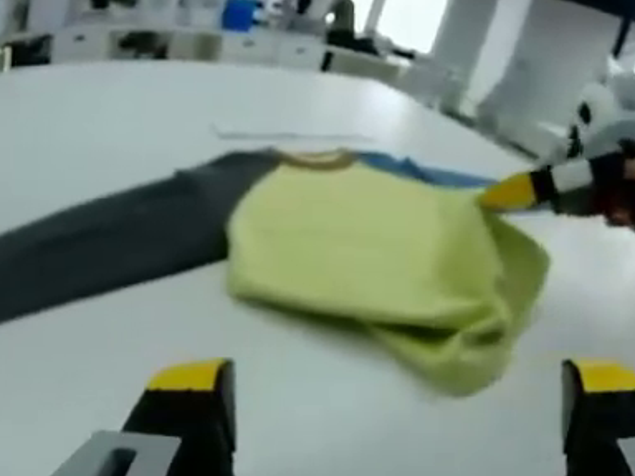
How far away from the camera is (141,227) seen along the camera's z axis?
0.284 m

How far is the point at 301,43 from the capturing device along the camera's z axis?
2286mm

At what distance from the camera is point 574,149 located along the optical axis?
832 millimetres

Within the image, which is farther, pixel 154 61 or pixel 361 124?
pixel 154 61

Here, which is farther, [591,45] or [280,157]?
[591,45]

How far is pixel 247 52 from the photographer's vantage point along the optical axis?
6.928 feet

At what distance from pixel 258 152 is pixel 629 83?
16.88 inches

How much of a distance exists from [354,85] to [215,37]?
1.532 metres

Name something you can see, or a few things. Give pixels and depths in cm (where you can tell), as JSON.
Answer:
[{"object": "garment", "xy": [349, 261], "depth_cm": 29.7}, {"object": "white bench", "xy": [52, 126]}]

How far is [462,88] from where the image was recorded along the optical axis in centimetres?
368.0

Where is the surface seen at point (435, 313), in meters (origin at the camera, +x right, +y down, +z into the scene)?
(0.078, 0.052, 0.223)

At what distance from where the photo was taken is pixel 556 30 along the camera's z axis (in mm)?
3248

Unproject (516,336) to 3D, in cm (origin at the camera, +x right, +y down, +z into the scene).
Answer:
(16.3, 8.6, 25.2)

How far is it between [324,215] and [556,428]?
284 mm

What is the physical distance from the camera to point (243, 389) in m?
0.186

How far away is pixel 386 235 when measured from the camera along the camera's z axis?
1.134ft

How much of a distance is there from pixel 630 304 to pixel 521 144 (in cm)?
399.2

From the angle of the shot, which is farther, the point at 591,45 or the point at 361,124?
the point at 591,45
